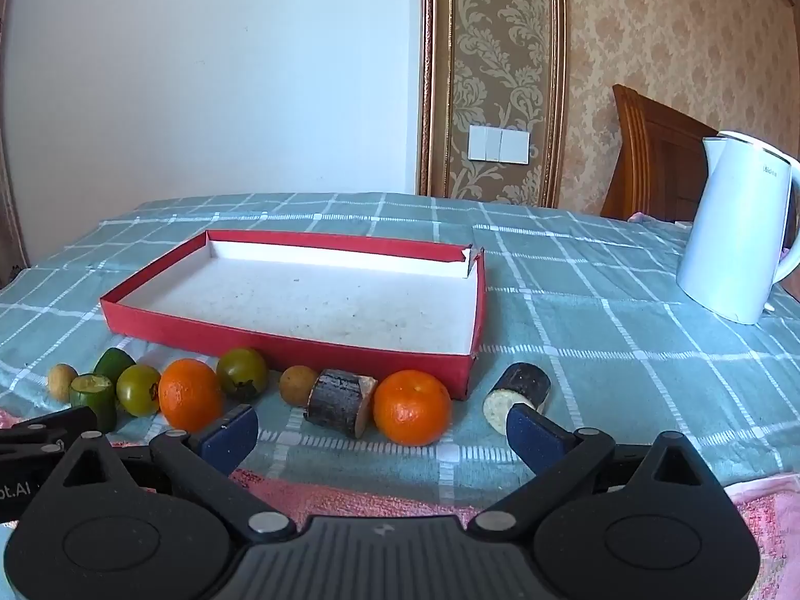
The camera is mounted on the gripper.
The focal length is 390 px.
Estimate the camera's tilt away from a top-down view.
around 61°

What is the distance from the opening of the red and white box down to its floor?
around 3.3 cm

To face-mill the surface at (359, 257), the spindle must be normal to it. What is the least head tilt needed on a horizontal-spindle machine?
around 20°

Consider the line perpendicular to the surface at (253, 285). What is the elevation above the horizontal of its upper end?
around 90°

